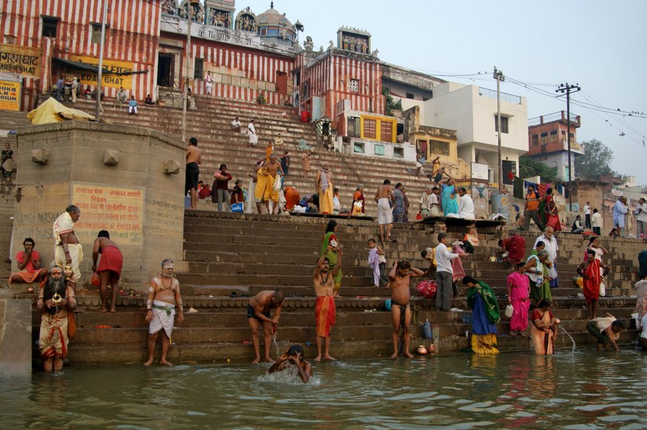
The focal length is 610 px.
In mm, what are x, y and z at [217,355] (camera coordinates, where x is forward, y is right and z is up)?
(8027, -1415, -1870)

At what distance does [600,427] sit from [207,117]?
75.0 feet

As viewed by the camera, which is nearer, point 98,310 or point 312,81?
point 98,310

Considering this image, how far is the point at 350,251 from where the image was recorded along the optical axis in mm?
12518

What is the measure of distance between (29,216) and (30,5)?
21871 millimetres

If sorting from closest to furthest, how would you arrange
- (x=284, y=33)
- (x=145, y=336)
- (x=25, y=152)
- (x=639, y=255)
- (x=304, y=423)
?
(x=304, y=423) → (x=145, y=336) → (x=25, y=152) → (x=639, y=255) → (x=284, y=33)

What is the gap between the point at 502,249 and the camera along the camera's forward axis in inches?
558

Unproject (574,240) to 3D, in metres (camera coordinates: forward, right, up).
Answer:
(16.10, 6.55, -0.67)

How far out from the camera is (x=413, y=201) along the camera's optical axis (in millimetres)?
23593

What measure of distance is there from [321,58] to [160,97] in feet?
30.7

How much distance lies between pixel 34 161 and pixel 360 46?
32.9 metres

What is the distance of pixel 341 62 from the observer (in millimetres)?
32773

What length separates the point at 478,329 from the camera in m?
9.71

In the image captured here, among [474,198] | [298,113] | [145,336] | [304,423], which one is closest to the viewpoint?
[304,423]

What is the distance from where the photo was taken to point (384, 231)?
1328cm

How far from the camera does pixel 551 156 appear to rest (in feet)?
158

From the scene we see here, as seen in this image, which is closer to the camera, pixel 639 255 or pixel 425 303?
pixel 425 303

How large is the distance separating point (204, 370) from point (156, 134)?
4250mm

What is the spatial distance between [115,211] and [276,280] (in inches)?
116

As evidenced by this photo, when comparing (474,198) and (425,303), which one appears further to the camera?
(474,198)

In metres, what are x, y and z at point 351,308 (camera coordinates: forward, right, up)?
(9.88, 0.45, -1.52)

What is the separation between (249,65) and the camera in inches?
1344

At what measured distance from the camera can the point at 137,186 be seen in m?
9.50
